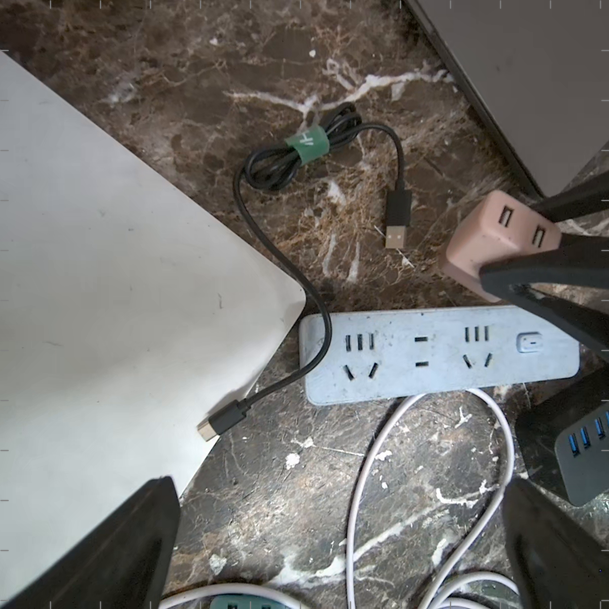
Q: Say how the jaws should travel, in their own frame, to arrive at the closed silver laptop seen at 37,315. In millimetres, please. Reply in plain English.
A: Measured from the fingertips in the gripper frame, the closed silver laptop seen at 37,315 lies 135 millimetres left, 14 millimetres up and 73 millimetres forward.
